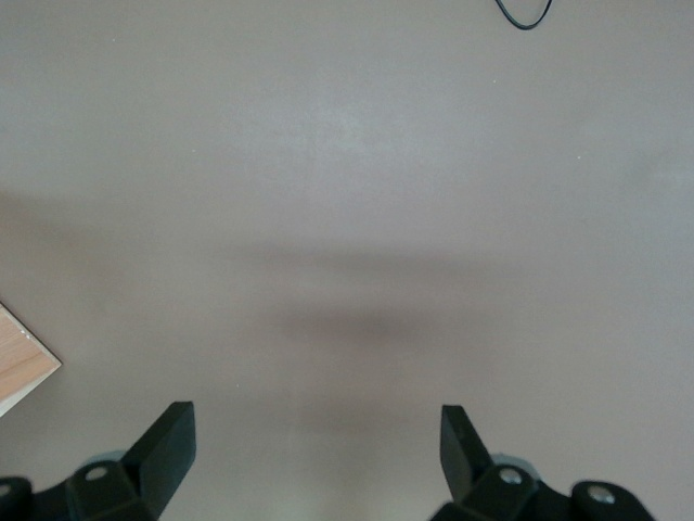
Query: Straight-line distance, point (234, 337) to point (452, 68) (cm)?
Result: 45.3cm
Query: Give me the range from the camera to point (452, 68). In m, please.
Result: 0.534m
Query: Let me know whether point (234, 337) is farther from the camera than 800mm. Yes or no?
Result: No
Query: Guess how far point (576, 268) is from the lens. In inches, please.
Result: 22.9in
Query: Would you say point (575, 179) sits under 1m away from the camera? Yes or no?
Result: Yes
